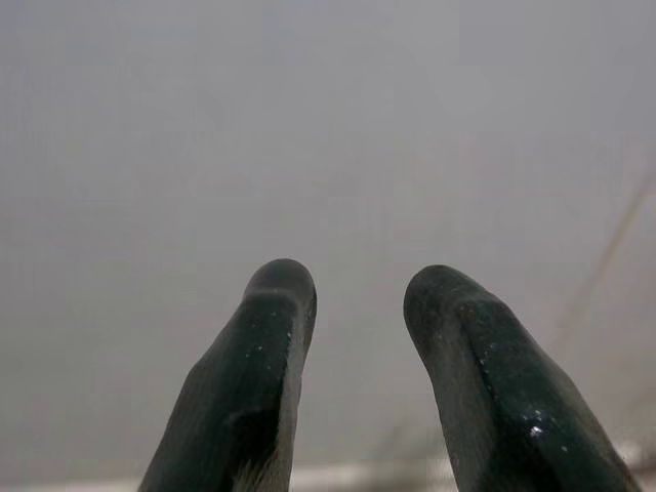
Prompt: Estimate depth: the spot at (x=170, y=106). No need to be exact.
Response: 8 in

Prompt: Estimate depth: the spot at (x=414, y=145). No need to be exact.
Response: 9 in

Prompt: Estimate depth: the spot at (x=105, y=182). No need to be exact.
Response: 9 in

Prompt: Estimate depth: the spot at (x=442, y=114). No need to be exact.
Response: 9 in

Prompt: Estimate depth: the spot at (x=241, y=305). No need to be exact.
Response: 3 in

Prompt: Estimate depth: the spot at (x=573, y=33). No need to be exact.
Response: 8 in

